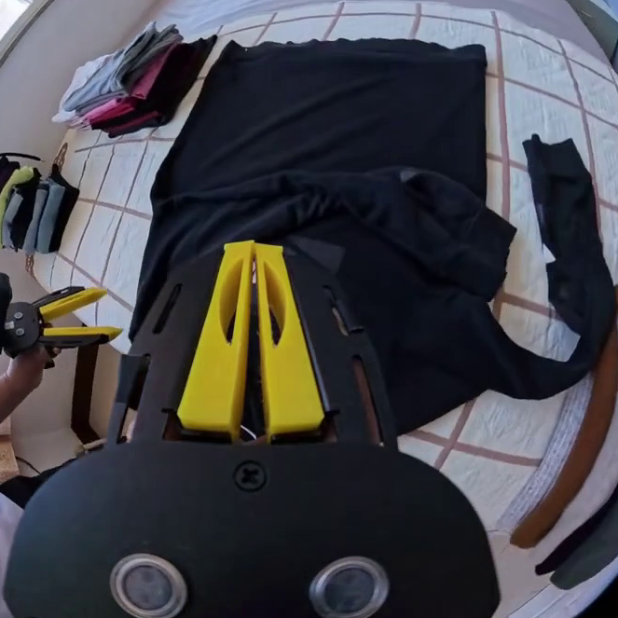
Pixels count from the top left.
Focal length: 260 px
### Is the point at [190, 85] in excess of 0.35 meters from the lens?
Yes.

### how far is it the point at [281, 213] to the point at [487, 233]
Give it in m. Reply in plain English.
Just about 0.277 meters.

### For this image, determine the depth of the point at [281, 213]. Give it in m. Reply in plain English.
About 0.359 meters.

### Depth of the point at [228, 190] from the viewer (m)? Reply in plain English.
Roughly 0.382 meters.

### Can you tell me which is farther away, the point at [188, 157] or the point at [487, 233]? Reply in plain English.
The point at [188, 157].

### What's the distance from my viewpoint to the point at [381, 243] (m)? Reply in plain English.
That's 0.324 meters.

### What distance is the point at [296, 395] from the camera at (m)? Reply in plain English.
Close to 0.069 meters.

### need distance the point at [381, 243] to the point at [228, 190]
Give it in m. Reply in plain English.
It's about 0.253 meters.

